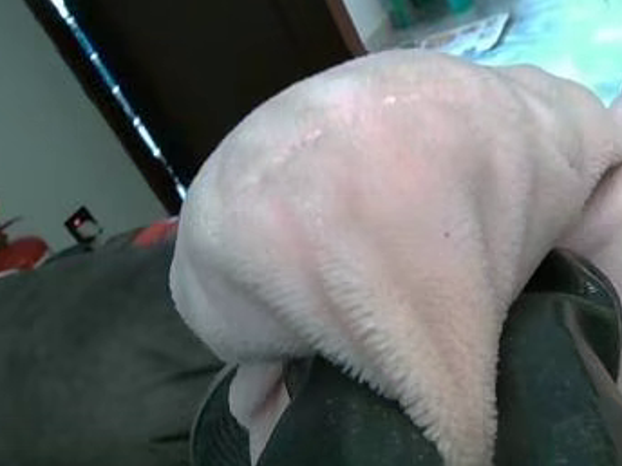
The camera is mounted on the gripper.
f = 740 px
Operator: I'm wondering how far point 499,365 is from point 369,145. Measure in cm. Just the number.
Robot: 2.4
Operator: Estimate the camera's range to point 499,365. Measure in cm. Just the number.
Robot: 6.5
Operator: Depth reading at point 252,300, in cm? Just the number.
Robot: 7.0
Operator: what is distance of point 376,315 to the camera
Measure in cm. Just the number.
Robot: 6.1
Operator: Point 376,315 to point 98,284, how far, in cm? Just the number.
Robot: 78.5
